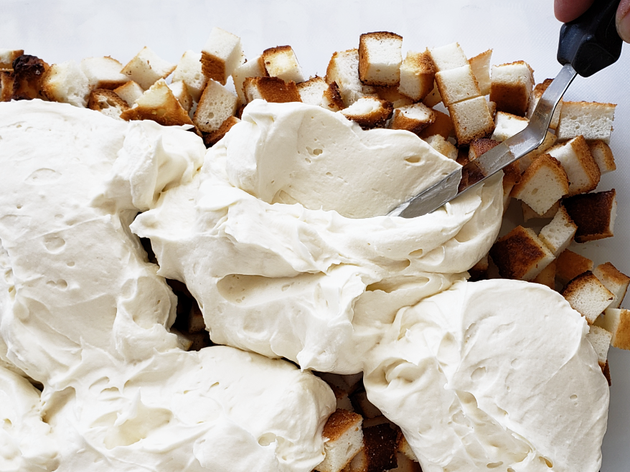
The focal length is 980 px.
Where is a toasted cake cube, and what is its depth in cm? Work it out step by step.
Position in the image: (158, 107)
Opposite edges: (123, 111), (186, 111)
Size in the image = 186 - 123 = 63 px
True size ≈ 2.5 cm
Depth = focal length * true size / size in the image = 980 * 2.5 / 63 = 38.9 cm
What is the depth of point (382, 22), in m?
0.421
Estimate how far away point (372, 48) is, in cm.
39.6
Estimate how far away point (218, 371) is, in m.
0.369
